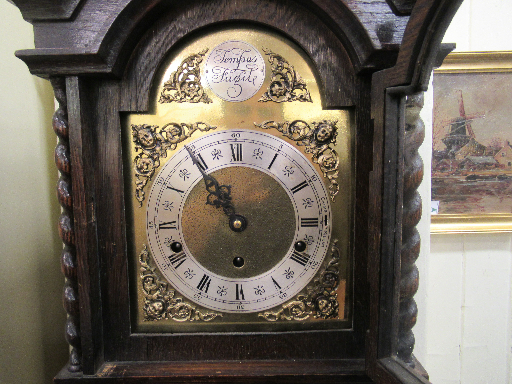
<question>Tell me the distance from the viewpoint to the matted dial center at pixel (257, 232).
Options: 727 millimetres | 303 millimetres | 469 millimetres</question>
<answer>469 millimetres</answer>
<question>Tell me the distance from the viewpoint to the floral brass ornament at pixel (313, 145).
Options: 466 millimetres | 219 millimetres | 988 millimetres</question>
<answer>466 millimetres</answer>
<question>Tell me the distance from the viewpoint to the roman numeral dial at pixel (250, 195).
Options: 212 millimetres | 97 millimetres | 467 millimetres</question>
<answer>467 millimetres</answer>
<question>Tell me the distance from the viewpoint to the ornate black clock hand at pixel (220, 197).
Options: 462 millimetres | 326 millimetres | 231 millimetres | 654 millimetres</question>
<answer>462 millimetres</answer>
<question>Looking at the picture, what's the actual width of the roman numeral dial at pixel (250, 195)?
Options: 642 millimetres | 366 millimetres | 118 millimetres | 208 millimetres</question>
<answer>208 millimetres</answer>
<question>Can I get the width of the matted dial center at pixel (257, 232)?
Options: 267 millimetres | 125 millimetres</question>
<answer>125 millimetres</answer>
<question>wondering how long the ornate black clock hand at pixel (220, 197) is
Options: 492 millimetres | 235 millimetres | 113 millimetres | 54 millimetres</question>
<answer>113 millimetres</answer>
